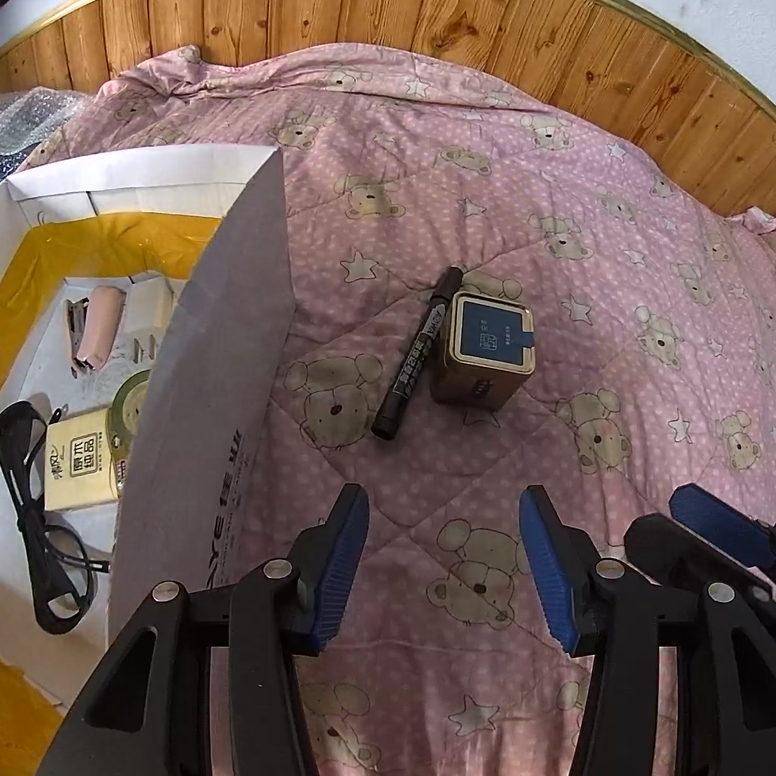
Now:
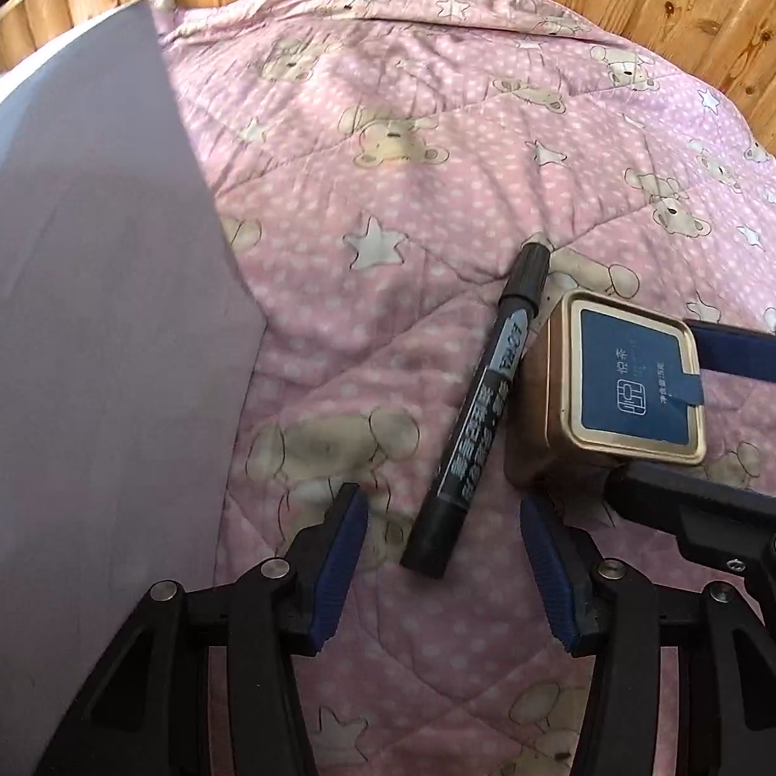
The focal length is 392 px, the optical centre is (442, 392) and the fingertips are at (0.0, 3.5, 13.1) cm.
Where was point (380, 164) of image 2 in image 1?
[362, 217]
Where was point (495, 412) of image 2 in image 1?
[424, 354]
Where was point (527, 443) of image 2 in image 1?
[439, 369]
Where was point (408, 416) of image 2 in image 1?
[376, 359]
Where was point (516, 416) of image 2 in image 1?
[436, 357]
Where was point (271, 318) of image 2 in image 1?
[299, 305]
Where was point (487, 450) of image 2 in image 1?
[419, 371]
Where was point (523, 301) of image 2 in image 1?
[443, 299]
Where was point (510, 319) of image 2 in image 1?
[434, 309]
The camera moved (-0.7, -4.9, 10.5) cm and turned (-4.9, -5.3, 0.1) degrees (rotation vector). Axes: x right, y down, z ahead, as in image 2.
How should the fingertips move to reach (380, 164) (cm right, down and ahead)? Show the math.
Match in image 1: (362, 217)
Lens distortion: too large to triangulate
Depth ~ 17.0 cm
Right of the camera ~ -3.1 cm
Down from the camera ~ -11.3 cm
From the fingertips = (right, down, depth) - fingertips = (-3.1, -11.3, 17.0) - (0.0, 3.5, 13.1) = (-3.1, -14.8, 3.9) cm
Between the fingers? no
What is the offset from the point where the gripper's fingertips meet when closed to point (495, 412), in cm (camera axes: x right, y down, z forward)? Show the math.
Match in image 1: (424, 354)
Lens distortion: small
Without the rotation = (424, 354) rotated by (4.9, 5.3, -0.1) degrees = (460, 320)
Disparity in y = 320 - 412 = -92 px
Pixels from centre = 320 - 392 = -72 px
Depth = (focal length * move down - pixels from centre * move ahead) / disparity = (392 * (-4.9) - (-72) * 10.5) / (-92) = (-1920.8 - (-756)) / (-92) = -1164.8 / (-92) = 12.7 cm
Right of the camera = (x - centre x) * depth / focal length = (495 - 442) * 12.7 / 392 = 1.7 cm
Down from the camera = (y - centre y) * depth / focal length = (412 - 392) * 12.7 / 392 = 0.6 cm
From the fingertips = (right, down, depth) - fingertips = (1.7, 0.6, 12.7) - (0.0, 3.5, 13.1) = (1.7, -2.9, -0.4) cm
Between the fingers? no
